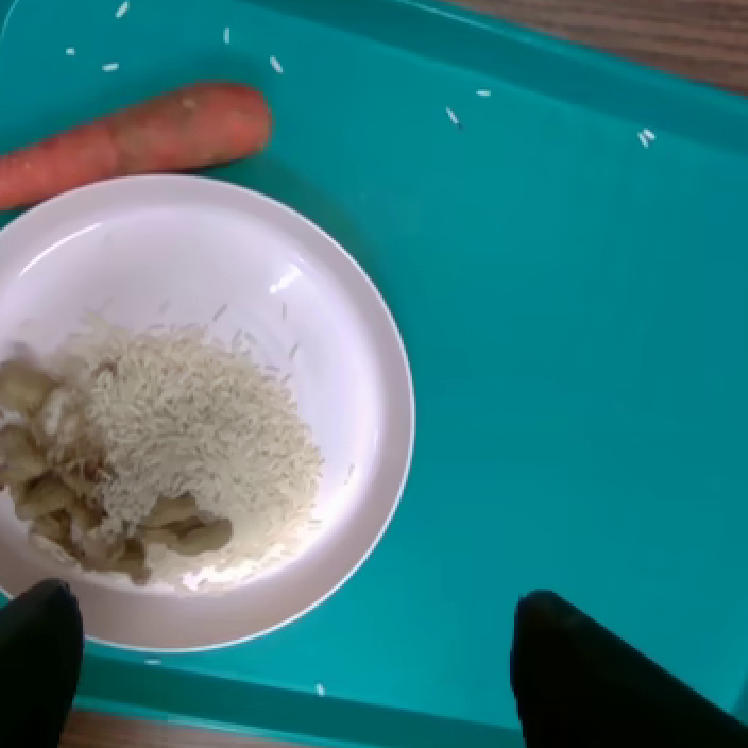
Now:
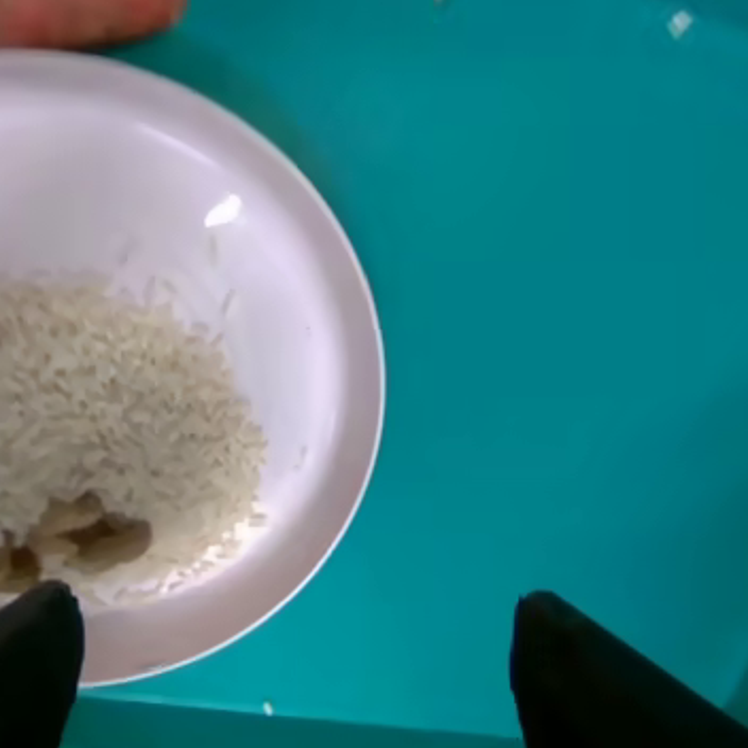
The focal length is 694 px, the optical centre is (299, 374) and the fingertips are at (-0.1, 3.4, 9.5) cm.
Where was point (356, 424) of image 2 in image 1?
[391, 447]
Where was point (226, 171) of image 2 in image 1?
[293, 252]
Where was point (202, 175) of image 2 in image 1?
[275, 255]
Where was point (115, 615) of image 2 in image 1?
[198, 599]
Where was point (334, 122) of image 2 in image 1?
[376, 214]
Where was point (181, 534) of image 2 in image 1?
[254, 532]
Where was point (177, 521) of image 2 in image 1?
[251, 521]
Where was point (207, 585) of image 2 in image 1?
[271, 576]
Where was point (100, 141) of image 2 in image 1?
[202, 233]
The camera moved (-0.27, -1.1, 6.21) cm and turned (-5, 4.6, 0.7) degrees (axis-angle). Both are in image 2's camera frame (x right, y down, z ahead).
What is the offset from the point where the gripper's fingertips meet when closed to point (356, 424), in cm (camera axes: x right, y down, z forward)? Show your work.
Same point in image 1: (391, 447)
Lens distortion: small
With the camera's turn undone = (391, 447) rotated by (5, -4.6, -0.7) degrees = (335, 385)
Disparity in y = 385 − 424 = -39 px
Pixels from centre = 385 − 374 = 11 px
Depth = (focal length × move down − pixels from centre × move ahead) / disparity = (694 × (-1.1) − 11 × 6.21) / (-39) = (-763.4 − 68.31) / (-39) = -831.71 / (-39) = 21.3 cm
Right of the camera = (x − centre x) × depth / focal length = (356 − 299) × 21.3 / 694 = 1.7 cm
Down from the camera = (y − centre y) × depth / focal length = (424 − 374) × 21.3 / 694 = 1.5 cm
From the fingertips = (right, down, depth) − fingertips = (1.7, 1.5, 21.3) − (-0.1, 3.4, 9.5) = (1.8, -1.9, 11.8) cm
Between the fingers? no
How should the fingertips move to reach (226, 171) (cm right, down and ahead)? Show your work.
Same point in image 1: (293, 252)
Lens distortion: small, but there's too little parallax to triangulate reliably
Depth by eye ≈ 19.1 cm
Right of the camera = (x − centre x) × depth / focal length = (226 − 299) × 19.1 / 694 = -2.0 cm
Down from the camera = (y − centre y) × depth / focal length = (171 − 374) × 19.1 / 694 = -5.6 cm
From the fingertips = (right, down, depth) − fingertips = (-2.0, -5.6, 19.1) − (-0.1, 3.4, 9.5) = (-1.9, -9.0, 9.6) cm
Between the fingers? no
